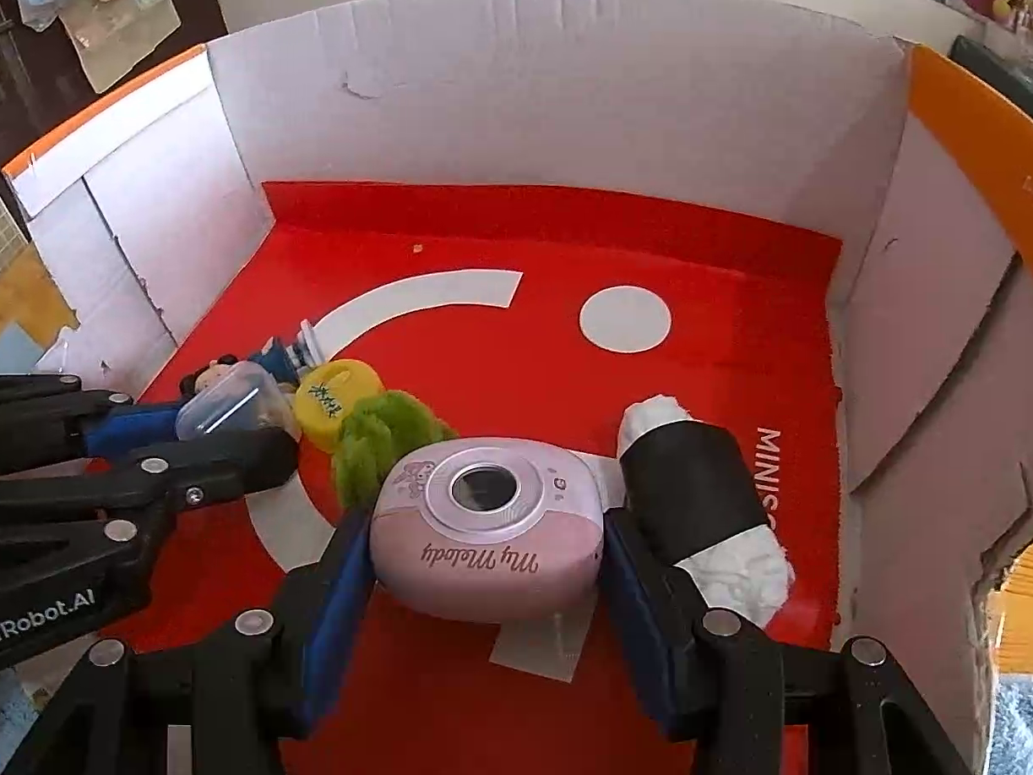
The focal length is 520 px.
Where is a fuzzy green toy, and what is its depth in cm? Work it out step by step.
Pixel: (386, 426)
Opposite edges: (333, 478), (424, 404)
Size in pixels = √((424 - 333)² + (478 - 404)²) = 117 px
True size ≈ 3.2 cm
Depth = focal length · true size / size in pixels = 520 · 3.2 / 117 = 14.2 cm
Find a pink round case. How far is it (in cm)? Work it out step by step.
Pixel: (485, 529)
Opposite edges: (371, 529), (602, 529)
Size in pixels = 602 - 371 = 231 px
True size ≈ 4.9 cm
Depth = focal length · true size / size in pixels = 520 · 4.9 / 231 = 11.0 cm
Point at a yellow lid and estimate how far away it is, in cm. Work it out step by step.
Pixel: (325, 395)
Opposite edges: (303, 433), (360, 362)
Size in pixels = √((360 - 303)² + (433 - 362)²) = 91 px
True size ≈ 2.8 cm
Depth = focal length · true size / size in pixels = 520 · 2.8 / 91 = 16.0 cm
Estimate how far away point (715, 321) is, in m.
0.16
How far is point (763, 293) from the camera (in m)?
0.17
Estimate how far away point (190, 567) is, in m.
0.13
